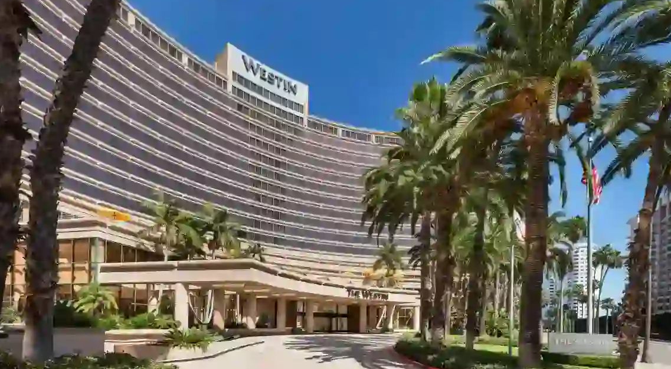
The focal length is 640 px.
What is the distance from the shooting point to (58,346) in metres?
23.0

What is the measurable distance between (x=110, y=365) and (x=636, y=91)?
14.0 meters

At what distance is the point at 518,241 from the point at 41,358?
49277 mm

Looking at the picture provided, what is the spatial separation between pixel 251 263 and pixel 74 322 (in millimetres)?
17353

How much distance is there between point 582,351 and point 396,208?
1442 cm

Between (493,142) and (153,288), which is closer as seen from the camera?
(493,142)

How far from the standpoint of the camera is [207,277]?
41202 millimetres

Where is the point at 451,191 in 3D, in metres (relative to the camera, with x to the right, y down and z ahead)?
(5.08, 0.31, 27.99)

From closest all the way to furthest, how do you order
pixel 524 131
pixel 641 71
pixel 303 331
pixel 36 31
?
1. pixel 36 31
2. pixel 641 71
3. pixel 524 131
4. pixel 303 331

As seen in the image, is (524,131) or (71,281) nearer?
(524,131)

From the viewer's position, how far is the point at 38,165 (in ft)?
42.4

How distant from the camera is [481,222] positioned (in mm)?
27314

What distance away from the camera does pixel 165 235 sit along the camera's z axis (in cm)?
5516

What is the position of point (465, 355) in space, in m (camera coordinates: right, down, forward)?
(4.71, 6.20, 23.17)

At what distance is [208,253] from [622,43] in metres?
58.0

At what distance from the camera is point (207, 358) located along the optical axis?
27.8 meters

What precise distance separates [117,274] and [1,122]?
3609 centimetres

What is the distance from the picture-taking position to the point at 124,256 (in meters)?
49.1

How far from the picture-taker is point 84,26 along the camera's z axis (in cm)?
1275

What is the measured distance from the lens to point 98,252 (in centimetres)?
4480

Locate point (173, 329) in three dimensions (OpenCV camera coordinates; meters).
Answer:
(-7.04, 6.33, 27.96)

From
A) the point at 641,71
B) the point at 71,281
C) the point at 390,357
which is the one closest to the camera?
the point at 641,71

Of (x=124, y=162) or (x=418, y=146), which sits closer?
(x=418, y=146)
